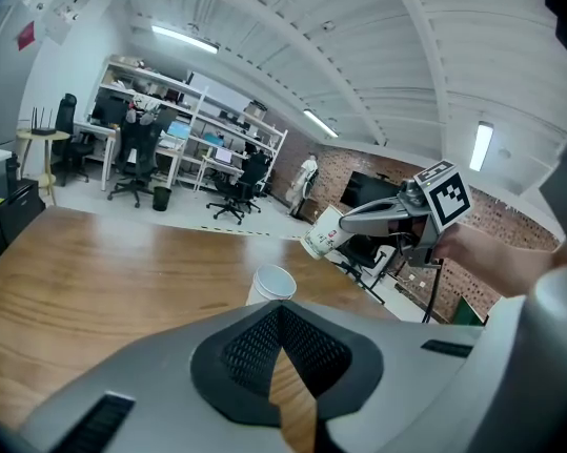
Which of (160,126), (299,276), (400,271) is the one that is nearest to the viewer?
(299,276)

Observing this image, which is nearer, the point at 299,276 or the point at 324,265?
the point at 299,276

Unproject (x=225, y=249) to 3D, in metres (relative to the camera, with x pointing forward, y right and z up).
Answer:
(0.443, -0.167, -0.068)

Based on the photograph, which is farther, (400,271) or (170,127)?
(400,271)

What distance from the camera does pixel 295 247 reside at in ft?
2.277

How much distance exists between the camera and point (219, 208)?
2601 mm

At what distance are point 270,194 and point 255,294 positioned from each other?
596.8cm

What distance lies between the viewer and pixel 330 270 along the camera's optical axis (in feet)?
2.097

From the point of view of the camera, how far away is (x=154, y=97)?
1.788 metres

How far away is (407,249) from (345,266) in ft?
8.001

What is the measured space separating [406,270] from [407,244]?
3.439m

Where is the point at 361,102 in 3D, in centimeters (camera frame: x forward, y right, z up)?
(226.5, 144.9, 226.2)

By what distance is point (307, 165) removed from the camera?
146.20 inches

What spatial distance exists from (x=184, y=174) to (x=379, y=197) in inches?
147.60

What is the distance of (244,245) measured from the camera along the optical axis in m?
0.516

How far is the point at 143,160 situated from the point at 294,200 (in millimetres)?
3286

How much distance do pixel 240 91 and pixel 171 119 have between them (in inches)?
74.81

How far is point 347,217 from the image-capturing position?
24.3 centimetres

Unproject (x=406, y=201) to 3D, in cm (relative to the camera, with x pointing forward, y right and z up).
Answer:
(20.3, 18.5, 3.6)

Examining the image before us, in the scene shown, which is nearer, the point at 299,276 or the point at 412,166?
the point at 299,276

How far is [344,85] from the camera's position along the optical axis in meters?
1.937

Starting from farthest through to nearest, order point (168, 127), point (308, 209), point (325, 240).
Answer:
1. point (308, 209)
2. point (168, 127)
3. point (325, 240)

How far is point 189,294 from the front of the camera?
0.261 metres
